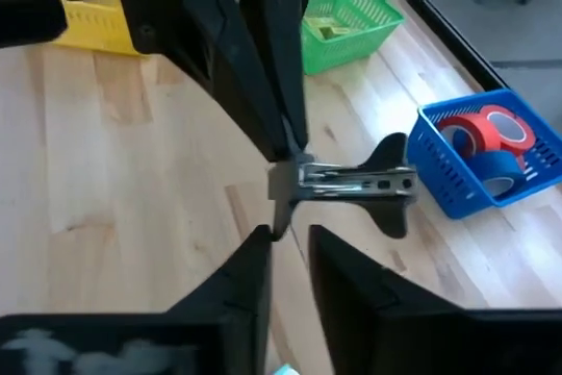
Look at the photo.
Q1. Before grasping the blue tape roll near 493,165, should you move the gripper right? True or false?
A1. True.

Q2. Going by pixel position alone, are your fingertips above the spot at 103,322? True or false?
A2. True.

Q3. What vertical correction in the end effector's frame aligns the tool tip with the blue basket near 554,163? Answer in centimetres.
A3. down 4.4

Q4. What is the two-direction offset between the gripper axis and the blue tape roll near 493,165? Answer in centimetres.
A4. right 19.3 and down 3.1

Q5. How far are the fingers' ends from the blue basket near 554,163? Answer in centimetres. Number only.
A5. 37.9

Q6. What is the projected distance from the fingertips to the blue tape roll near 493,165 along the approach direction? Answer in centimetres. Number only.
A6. 19.1

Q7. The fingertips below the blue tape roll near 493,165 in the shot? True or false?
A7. True.

